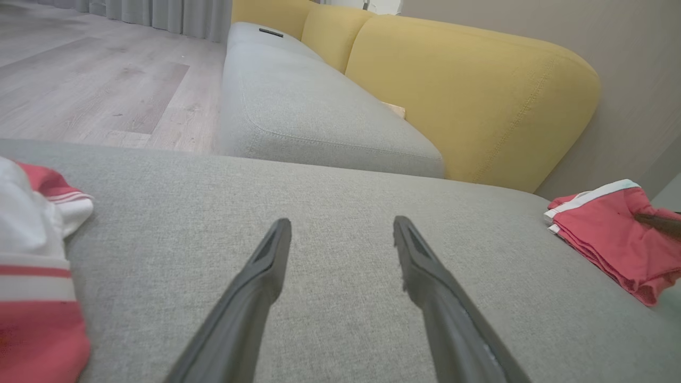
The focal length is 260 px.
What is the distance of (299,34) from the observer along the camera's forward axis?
2.379 m

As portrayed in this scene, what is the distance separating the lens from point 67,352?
10.1cm

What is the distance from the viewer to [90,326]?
0.399 ft

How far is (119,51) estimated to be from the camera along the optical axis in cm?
169.1

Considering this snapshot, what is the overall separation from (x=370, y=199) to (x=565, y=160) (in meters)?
0.806

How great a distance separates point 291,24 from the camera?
2325 mm

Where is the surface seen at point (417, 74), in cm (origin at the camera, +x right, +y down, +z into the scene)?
(27.8, -47.0, 93.6)

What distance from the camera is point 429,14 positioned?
1371 mm

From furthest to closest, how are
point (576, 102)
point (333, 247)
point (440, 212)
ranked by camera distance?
point (576, 102) > point (440, 212) > point (333, 247)

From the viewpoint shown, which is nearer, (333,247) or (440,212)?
(333,247)

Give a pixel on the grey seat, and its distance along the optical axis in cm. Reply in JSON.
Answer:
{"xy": [298, 106], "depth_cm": 58.7}

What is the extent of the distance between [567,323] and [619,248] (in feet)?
0.775

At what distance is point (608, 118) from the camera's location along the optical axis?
2.226 feet

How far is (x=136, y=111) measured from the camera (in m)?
1.082

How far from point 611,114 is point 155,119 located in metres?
1.576

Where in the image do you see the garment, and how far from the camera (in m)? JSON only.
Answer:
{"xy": [600, 229], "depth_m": 0.376}

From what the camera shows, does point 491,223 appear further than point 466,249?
Yes

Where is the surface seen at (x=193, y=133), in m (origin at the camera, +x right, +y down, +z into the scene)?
(-0.609, -0.289, 1.067)

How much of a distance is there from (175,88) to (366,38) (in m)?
1.079
